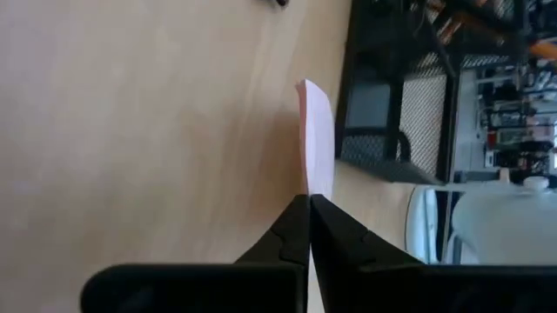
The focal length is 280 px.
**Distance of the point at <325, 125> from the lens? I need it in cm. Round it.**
Roughly 14 centimetres

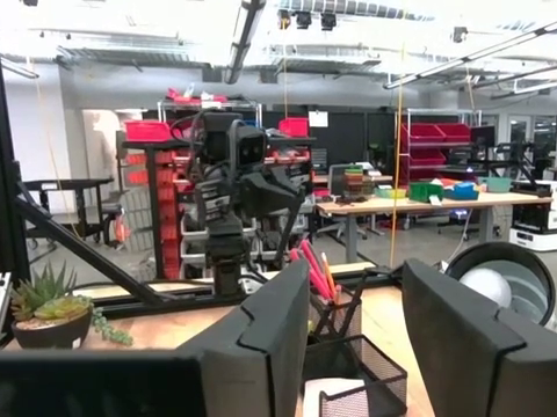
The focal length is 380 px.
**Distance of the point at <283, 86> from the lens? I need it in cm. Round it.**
Roughly 524 centimetres

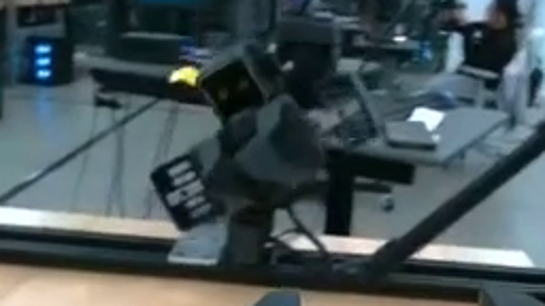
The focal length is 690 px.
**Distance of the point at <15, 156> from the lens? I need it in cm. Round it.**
Roughly 433 centimetres

